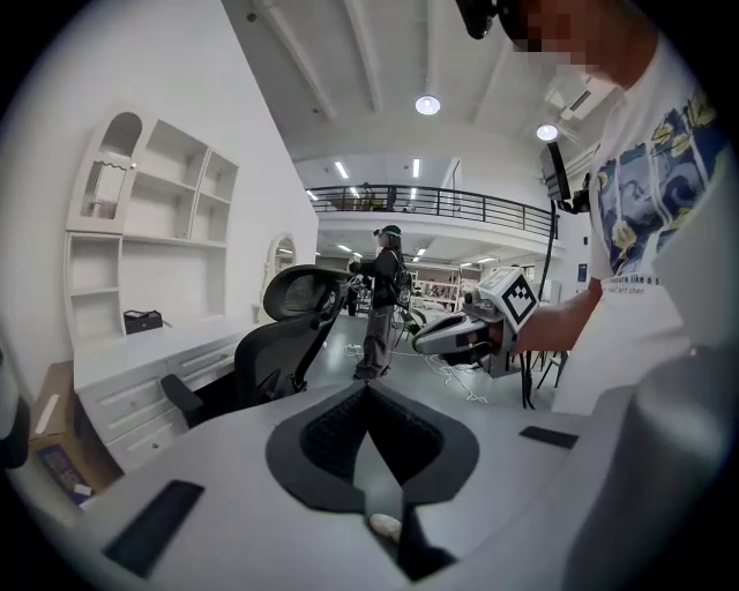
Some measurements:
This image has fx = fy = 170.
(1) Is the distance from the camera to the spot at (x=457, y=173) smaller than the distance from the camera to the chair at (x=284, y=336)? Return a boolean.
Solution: False
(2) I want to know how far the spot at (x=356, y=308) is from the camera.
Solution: 5.66 m.
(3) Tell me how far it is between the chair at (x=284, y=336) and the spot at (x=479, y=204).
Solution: 5.71 m.
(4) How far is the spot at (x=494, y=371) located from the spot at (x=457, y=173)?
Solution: 6.62 m.
